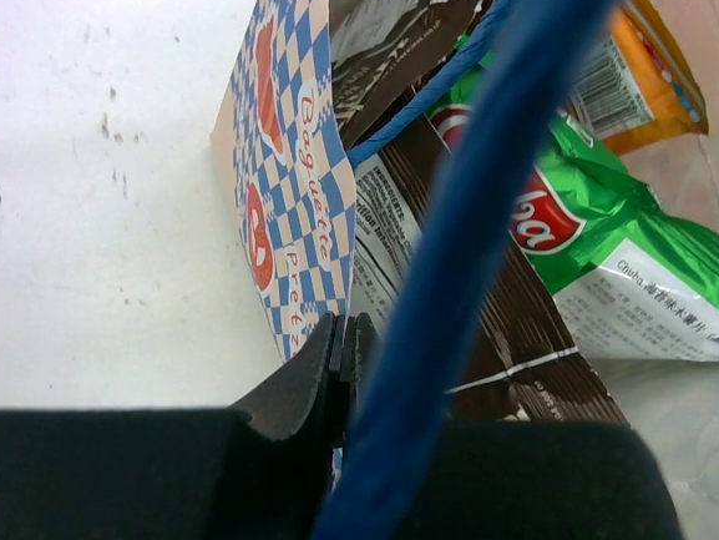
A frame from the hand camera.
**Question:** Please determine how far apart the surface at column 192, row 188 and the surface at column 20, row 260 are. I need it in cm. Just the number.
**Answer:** 13.7

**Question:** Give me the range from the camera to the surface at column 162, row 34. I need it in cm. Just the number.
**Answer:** 40.5

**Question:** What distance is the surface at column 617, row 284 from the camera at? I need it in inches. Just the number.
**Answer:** 7.3

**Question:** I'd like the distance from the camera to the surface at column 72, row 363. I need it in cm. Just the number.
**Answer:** 36.7

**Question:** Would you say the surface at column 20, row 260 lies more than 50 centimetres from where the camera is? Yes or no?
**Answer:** No.

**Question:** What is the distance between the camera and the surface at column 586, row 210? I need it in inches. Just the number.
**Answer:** 7.3

